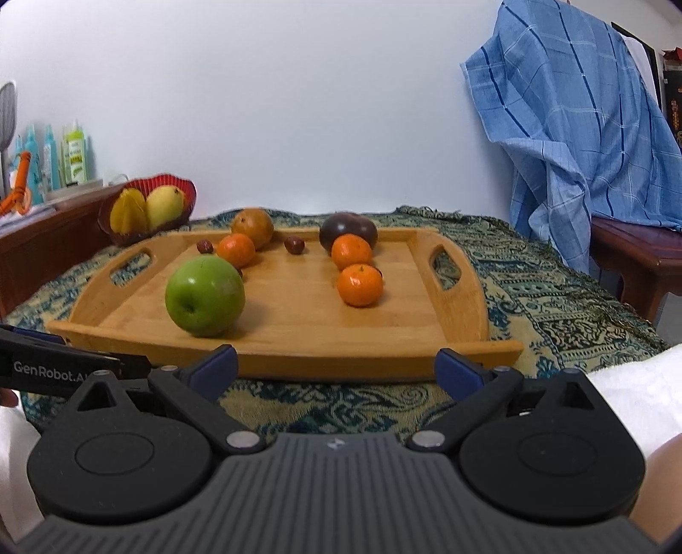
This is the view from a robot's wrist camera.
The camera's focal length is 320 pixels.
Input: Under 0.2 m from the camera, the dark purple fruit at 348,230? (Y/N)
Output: N
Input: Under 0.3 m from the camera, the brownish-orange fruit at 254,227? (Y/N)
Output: N
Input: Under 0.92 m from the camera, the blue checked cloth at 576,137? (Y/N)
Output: Y
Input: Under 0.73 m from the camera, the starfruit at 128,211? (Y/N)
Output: Y
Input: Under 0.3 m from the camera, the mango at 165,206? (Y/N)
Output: N
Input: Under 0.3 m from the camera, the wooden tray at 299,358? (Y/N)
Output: Y
